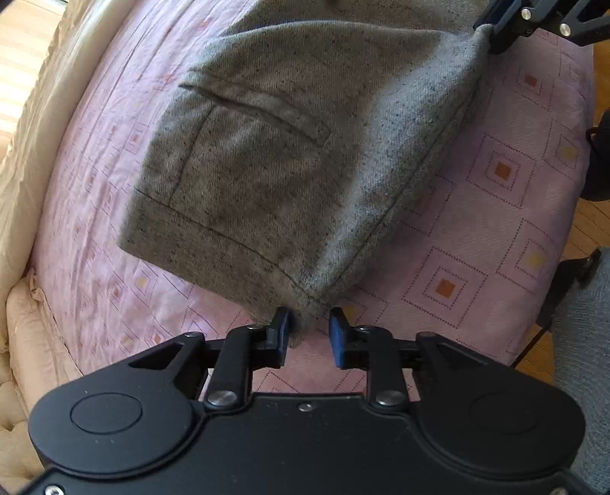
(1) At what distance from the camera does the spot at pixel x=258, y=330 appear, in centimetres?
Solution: approximately 10.0 cm
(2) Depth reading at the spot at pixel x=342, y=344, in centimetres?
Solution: approximately 9.7 cm
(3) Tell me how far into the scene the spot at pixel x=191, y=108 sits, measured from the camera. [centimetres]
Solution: approximately 13.1 cm
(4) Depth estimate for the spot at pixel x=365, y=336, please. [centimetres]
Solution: approximately 9.8 cm
